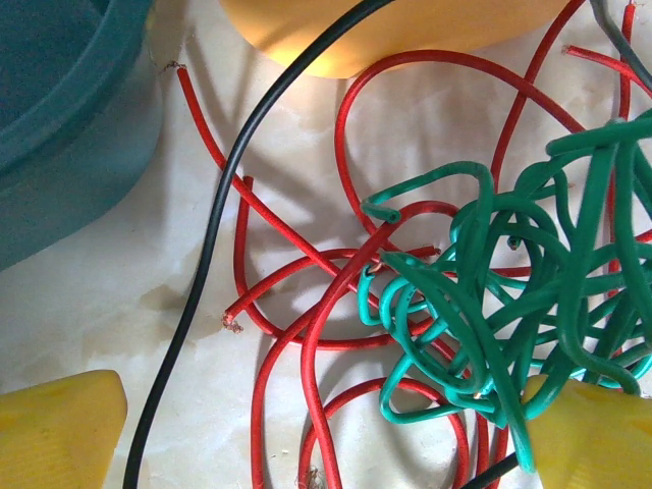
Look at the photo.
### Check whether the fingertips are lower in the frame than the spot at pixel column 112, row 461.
no

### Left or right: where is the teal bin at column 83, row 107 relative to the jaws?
left

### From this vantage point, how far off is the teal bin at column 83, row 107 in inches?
roughly 2.4 inches

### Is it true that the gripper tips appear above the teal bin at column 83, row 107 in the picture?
no

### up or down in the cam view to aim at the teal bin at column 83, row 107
up

